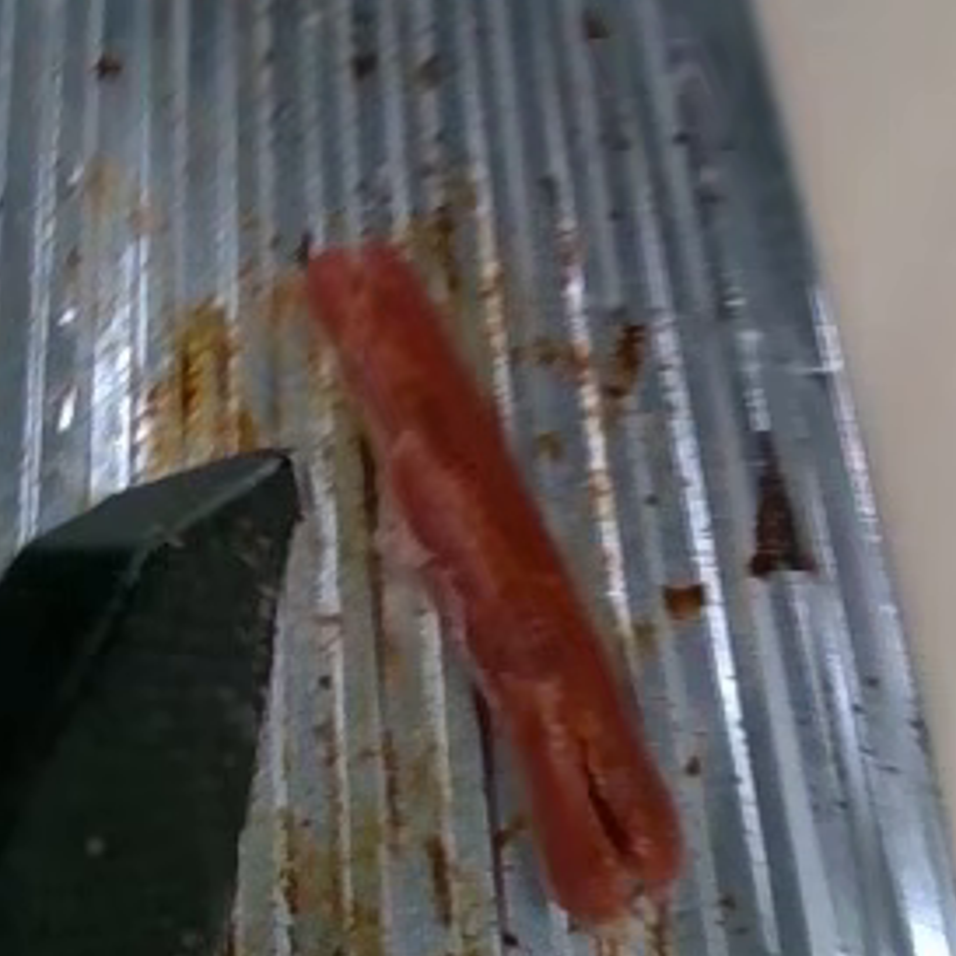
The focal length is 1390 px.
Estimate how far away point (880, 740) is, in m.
0.183
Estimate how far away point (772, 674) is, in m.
0.185
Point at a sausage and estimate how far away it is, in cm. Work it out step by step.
Position in the image: (488, 565)
Edges: (365, 248), (636, 901)
Span in pixels = √((636 - 365)² + (901 - 248)²) = 707 px
True span ≈ 9.6 cm
Depth = focal length · true span / span in pixels = 1390 · 9.6 / 707 = 18.9 cm
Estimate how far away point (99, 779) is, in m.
0.066
